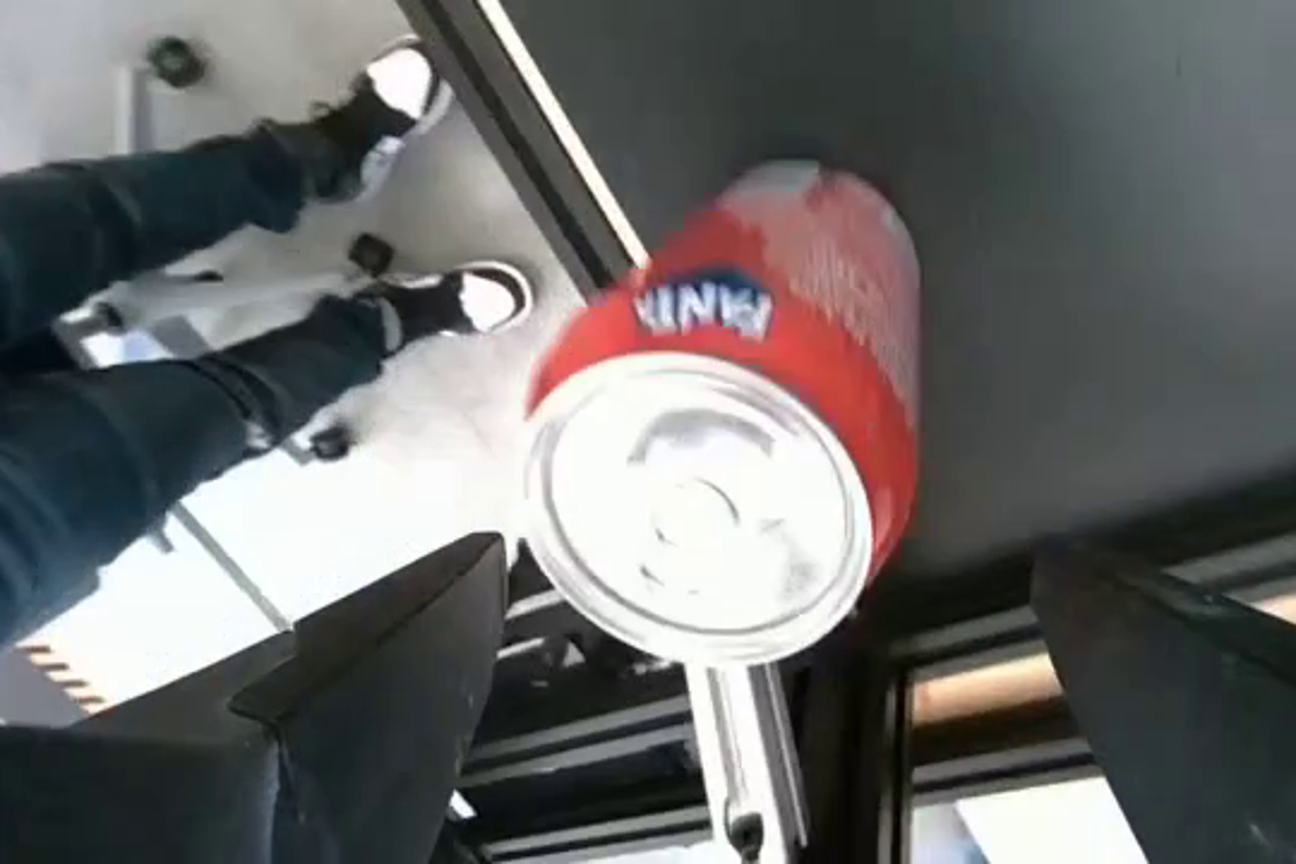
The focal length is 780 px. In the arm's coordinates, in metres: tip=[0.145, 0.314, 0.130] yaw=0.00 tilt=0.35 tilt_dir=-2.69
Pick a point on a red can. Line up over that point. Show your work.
Red can: pixel (742, 411)
Going straight down, the gripper lands at: (778, 558)
Offset right in the image ≈ -0.007 m
Offset up in the image ≈ 0.022 m
Image right, in the arm's axes = (cos(yaw), sin(yaw)) = (cos(0.00), sin(0.00)) = (1.000, 0.000)
Image up, in the arm's axes = (-sin(yaw), cos(yaw)) = (0.000, 1.000)
Move = offset right × image right + offset up × image up = -0.007 × (1.000, 0.000) + 0.022 × (0.000, 1.000) = (-0.007, 0.022) m
Goal = tip + move = (0.145, 0.314) + (-0.007, 0.022) = (0.138, 0.336) m
Distance to move = √((-0.007)² + 0.022²) = 0.023 m
Lined up before moving (within 0.02 m)? 0.023 ≥ 0.02, so no
